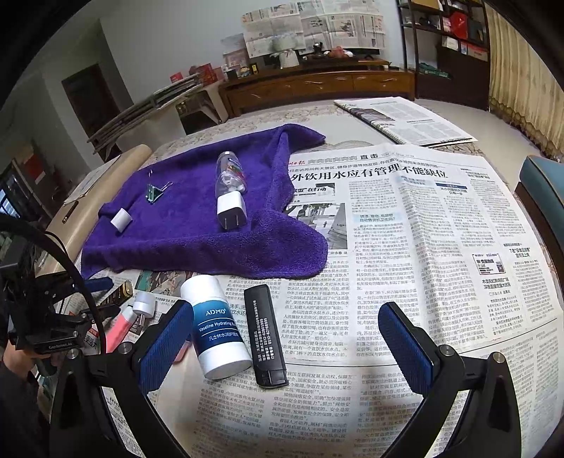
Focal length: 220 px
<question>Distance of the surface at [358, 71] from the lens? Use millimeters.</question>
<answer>1408</answer>
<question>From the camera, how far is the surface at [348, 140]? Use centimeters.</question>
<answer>30.7</answer>
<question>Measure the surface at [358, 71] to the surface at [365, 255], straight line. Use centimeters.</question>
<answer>202.6</answer>
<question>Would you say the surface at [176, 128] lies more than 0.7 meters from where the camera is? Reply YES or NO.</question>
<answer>YES.</answer>
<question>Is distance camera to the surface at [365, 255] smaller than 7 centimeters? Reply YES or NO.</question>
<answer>NO.</answer>
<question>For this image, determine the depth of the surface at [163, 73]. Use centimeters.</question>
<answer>172.0</answer>
